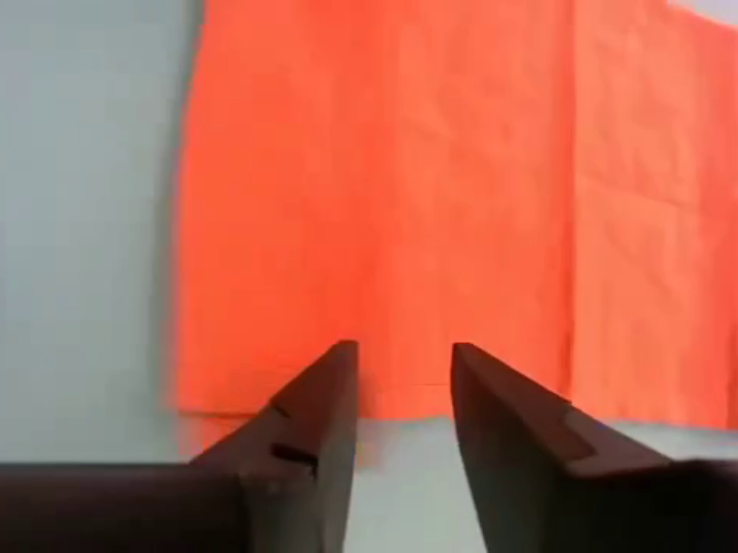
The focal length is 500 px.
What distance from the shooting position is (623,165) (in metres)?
0.256

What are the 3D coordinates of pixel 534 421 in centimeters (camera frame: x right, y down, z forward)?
(2.3, 2.0, 6.9)

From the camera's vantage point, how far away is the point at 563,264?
0.232 metres

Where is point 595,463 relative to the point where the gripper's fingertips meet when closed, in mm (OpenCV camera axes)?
(19, 3, -51)

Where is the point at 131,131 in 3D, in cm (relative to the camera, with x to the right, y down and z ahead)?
(-8.4, -5.1, 17.2)

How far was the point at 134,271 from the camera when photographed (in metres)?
0.167

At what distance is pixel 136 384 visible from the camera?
16.2cm

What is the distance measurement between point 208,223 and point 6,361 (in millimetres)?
75

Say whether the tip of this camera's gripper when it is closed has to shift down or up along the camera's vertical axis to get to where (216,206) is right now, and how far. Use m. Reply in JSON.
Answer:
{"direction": "up", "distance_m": 0.044}

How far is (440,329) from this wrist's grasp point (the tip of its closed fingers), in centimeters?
9.4

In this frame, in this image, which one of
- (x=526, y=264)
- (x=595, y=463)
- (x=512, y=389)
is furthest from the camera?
(x=526, y=264)

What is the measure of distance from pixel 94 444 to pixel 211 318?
54mm

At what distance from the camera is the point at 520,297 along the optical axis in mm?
220

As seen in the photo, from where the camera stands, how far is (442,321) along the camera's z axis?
0.662ft

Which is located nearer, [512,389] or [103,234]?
[512,389]

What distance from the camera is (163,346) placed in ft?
0.547

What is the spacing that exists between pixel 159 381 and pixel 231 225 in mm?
59

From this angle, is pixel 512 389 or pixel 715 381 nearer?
pixel 512 389

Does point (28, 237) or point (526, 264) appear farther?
point (526, 264)

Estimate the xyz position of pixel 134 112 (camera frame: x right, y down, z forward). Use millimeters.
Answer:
(-83, -58, 172)

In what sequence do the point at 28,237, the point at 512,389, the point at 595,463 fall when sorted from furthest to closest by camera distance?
1. the point at 28,237
2. the point at 512,389
3. the point at 595,463

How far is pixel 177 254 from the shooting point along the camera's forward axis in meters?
0.169

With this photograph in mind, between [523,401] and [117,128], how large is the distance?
0.162m

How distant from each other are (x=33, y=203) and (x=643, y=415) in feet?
0.913

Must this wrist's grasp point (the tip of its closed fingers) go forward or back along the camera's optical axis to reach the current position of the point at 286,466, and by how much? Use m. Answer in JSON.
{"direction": "back", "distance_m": 0.053}

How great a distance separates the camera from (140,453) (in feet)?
0.521

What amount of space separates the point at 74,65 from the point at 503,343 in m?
0.195
